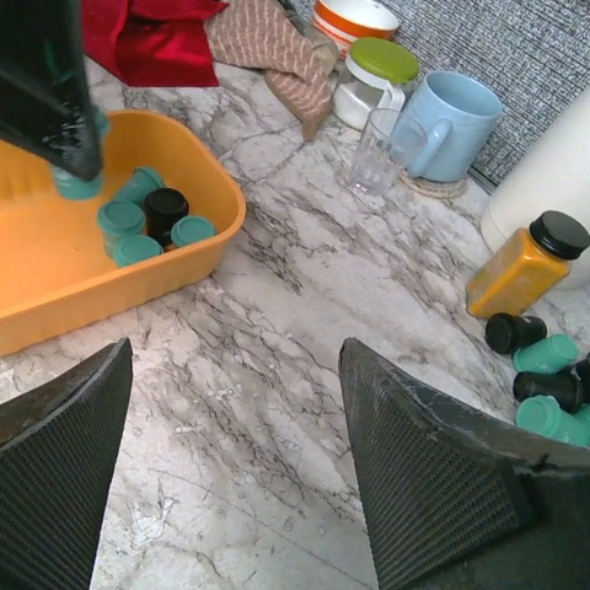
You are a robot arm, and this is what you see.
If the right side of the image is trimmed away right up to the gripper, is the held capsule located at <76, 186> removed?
no

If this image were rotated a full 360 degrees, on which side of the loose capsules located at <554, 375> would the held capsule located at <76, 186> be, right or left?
left

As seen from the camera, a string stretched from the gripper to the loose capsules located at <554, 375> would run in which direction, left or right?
right

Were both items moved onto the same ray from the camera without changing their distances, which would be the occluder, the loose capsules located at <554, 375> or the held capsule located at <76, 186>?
the held capsule

